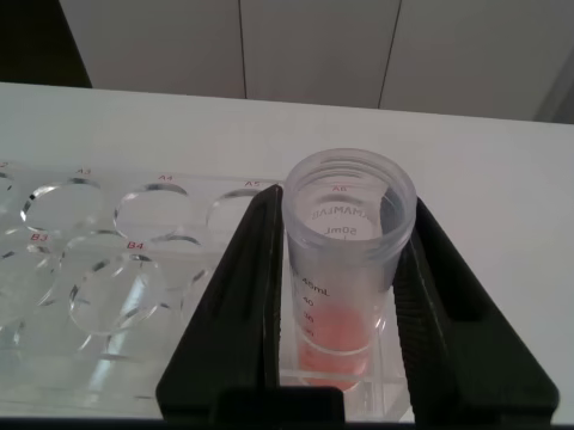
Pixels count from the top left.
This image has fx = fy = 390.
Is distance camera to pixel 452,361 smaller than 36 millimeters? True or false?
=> False.
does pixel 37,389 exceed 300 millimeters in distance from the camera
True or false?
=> False.
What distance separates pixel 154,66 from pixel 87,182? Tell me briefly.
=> The distance is about 589 millimeters.
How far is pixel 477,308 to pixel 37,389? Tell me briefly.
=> roughly 184 millimeters
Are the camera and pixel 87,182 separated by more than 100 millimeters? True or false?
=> True.
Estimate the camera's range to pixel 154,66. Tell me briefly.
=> About 759 millimeters from the camera.
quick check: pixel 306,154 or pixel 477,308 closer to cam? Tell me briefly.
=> Pixel 477,308 is nearer.
